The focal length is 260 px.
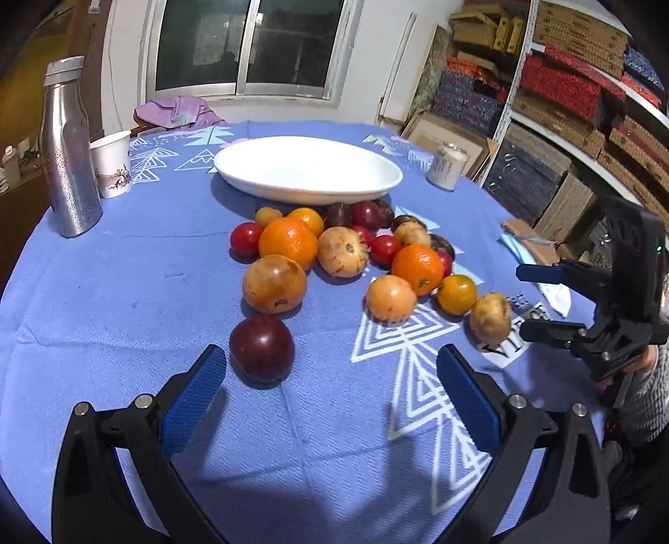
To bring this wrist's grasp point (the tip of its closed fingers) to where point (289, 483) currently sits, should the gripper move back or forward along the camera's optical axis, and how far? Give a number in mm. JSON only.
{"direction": "back", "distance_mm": 28}

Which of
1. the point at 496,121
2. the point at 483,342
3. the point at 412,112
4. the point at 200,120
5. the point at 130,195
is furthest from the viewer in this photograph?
the point at 412,112

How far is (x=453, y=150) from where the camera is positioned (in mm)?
412

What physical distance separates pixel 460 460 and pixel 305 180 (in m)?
0.354

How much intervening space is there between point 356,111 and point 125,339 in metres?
1.680

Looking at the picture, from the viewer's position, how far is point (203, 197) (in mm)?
281

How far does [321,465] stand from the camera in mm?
113

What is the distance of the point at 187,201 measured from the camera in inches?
10.62

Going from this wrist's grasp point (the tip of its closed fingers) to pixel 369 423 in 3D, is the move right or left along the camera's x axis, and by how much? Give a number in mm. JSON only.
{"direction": "right", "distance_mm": 24}

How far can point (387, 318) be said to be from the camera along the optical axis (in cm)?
19.1

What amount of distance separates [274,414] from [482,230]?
397mm

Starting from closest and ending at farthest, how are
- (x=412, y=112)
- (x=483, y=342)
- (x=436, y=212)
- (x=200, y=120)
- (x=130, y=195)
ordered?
(x=483, y=342)
(x=130, y=195)
(x=436, y=212)
(x=200, y=120)
(x=412, y=112)

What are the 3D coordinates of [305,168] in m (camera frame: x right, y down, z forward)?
(-0.040, -0.167, 0.375)

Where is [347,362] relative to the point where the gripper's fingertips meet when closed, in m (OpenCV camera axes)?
(0.012, 0.025, 0.038)

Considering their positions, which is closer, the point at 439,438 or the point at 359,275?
the point at 439,438

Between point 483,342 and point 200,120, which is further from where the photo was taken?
point 200,120

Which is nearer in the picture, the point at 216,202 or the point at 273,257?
the point at 273,257

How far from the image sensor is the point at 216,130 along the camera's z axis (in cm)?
47.3

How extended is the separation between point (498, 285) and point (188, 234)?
35.3 cm

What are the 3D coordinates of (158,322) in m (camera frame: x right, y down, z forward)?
(-0.127, 0.034, 0.157)

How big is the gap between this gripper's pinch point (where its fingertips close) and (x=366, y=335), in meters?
0.065

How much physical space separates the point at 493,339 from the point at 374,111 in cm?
167.3

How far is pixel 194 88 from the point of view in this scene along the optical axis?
1.002 m

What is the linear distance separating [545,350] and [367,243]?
23.4 cm

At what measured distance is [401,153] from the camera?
22.75 inches

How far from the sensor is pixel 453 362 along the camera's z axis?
0.304 feet

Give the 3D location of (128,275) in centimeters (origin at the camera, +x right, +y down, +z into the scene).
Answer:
(-17.9, -0.1, 17.7)
